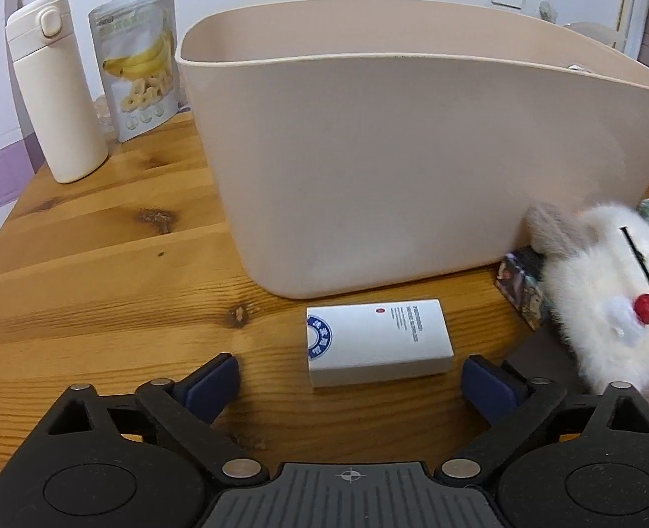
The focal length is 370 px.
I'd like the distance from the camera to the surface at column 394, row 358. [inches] About 5.7 inches.
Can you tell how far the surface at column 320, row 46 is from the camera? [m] Approximately 0.257 metres.
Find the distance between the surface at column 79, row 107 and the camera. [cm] Roughly 26.1 centimetres.
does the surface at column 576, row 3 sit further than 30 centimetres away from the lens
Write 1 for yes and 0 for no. 1
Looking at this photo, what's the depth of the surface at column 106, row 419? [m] About 0.073 metres.
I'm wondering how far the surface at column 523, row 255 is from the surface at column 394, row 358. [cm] They're about 8.5 centimetres apart.
